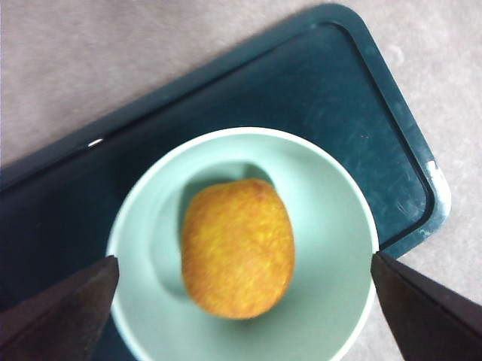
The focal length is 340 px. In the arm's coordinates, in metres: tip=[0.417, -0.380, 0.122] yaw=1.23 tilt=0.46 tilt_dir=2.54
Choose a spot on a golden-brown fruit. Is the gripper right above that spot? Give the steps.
Golden-brown fruit: at (237, 248)
Where the gripper would land: (239, 251)
Offset right in the picture ≈ -0.002 m
Offset up in the picture ≈ 0.002 m
Picture right, in the arm's axes = (cos(yaw), sin(yaw)) = (cos(1.23), sin(1.23)) = (0.334, 0.942)
Picture up, in the arm's axes = (-sin(yaw), cos(yaw)) = (-0.942, 0.334)
Move = offset right × picture right + offset up × picture up = -0.002 × (0.334, 0.942) + 0.002 × (-0.942, 0.334) = (-0.003, -0.001) m
Goal = tip + move = (0.417, -0.380) + (-0.003, -0.001) = (0.414, -0.381) m
Distance to move = √((-0.003)² + (-0.001)²) = 0.003 m
Lined up (within 0.02 m)? 0.003 < 0.02, so yes
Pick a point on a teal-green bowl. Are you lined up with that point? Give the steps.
Teal-green bowl: at (323, 217)
Where the gripper would land: (239, 251)
Offset right in the picture ≈ 0.048 m
Offset up in the picture ≈ 0.015 m
Picture right, in the arm's axes = (cos(yaw), sin(yaw)) = (cos(1.23), sin(1.23)) = (0.334, 0.942)
Picture up, in the arm's axes = (-sin(yaw), cos(yaw)) = (-0.942, 0.334)
Move = offset right × picture right + offset up × picture up = 0.048 × (0.334, 0.942) + 0.015 × (-0.942, 0.334) = (0.002, 0.050) m
Goal = tip + move = (0.417, -0.380) + (0.002, 0.050) = (0.419, -0.330) m
Distance to move = √(0.002² + 0.050²) = 0.050 m
Lined up (within 0.02 m)? 0.050 ≥ 0.02, so no
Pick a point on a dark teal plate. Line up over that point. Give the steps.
Dark teal plate: at (302, 98)
Where the gripper would land: (239, 251)
Offset right in the picture ≈ 0.044 m
Offset up in the picture ≈ 0.090 m
Picture right, in the arm's axes = (cos(yaw), sin(yaw)) = (cos(1.23), sin(1.23)) = (0.334, 0.942)
Picture up, in the arm's axes = (-sin(yaw), cos(yaw)) = (-0.942, 0.334)
Move = offset right × picture right + offset up × picture up = 0.044 × (0.334, 0.942) + 0.090 × (-0.942, 0.334) = (-0.070, 0.072) m
Goal = tip + move = (0.417, -0.380) + (-0.070, 0.072) = (0.347, -0.308) m
Distance to move = √((-0.070)² + 0.072²) = 0.100 m
Lined up before moving (within 0.02 m)? 0.100 ≥ 0.02, so no
